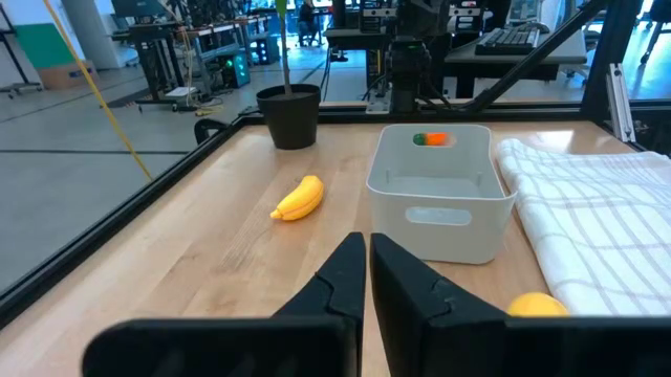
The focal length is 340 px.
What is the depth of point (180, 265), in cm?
37.0
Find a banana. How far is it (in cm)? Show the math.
Pixel: (299, 198)
Opposite edges: (290, 193), (311, 213)
Apparent size = sqrt((311 - 290)**2 + (213 - 193)**2) = 29 px
True size ~ 3.7 cm
Depth = focal length * true size / apparent size = 340 * 3.7 / 29 = 43.4 cm
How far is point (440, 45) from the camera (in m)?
0.950
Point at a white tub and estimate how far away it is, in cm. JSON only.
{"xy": [438, 189], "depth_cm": 46.3}
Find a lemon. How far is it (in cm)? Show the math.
Pixel: (538, 305)
Opposite edges: (511, 304), (562, 304)
Apparent size = 562 - 511 = 51 px
True size ~ 3.7 cm
Depth = focal length * true size / apparent size = 340 * 3.7 / 51 = 24.7 cm
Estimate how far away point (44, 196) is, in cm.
226.3
